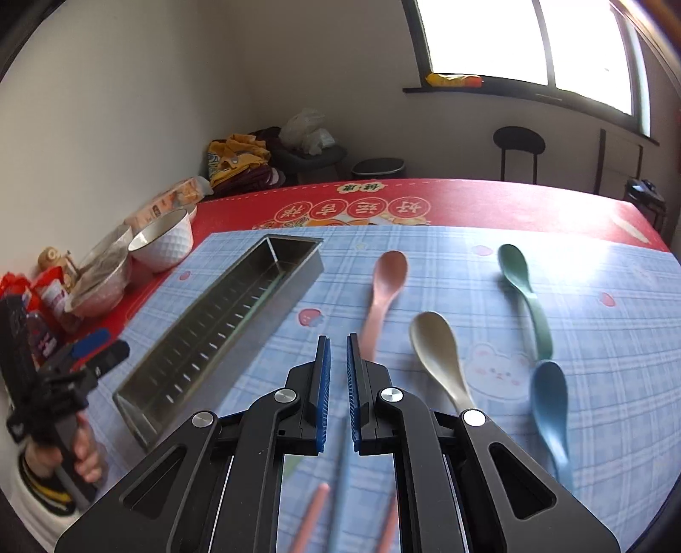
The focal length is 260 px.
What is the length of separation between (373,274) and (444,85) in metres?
1.063

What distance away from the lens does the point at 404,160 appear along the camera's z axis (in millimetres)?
1114

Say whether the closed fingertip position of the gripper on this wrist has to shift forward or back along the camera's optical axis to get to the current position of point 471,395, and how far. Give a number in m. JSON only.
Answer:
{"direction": "forward", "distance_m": 0.039}

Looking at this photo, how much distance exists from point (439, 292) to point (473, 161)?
1074 millimetres

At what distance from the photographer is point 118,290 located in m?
0.370

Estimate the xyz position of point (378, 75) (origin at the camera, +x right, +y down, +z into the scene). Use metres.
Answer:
(0.189, -0.916, 0.883)

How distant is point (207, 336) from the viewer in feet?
0.900

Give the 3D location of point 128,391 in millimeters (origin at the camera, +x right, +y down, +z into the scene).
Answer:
(-210, 111, 188)

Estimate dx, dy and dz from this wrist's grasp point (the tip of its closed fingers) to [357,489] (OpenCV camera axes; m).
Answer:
(0.014, 0.101, 0.005)

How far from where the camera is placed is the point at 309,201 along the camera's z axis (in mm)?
512

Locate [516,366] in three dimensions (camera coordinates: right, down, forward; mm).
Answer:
(150, 69, 172)

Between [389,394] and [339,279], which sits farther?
[339,279]

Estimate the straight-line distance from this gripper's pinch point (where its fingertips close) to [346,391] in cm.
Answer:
8.5

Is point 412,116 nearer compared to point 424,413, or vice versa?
point 424,413

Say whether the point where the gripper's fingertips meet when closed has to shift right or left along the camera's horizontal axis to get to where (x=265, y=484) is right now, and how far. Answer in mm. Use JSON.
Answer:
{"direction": "left", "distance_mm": 17}

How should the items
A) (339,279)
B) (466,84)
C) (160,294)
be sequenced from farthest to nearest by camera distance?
(466,84)
(160,294)
(339,279)

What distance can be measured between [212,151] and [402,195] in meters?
0.847

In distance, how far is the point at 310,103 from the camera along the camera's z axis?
3.441 ft

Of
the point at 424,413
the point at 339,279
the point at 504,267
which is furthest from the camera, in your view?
the point at 339,279

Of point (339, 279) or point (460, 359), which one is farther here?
point (339, 279)

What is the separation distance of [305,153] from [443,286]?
3.114 feet

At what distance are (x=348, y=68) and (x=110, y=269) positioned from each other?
118.6 cm

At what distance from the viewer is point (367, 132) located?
107.9 centimetres

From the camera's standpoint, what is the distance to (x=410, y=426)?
0.063m

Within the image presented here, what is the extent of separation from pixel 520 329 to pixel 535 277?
8.4 cm

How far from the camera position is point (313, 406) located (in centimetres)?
7.4

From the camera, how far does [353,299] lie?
0.276 metres
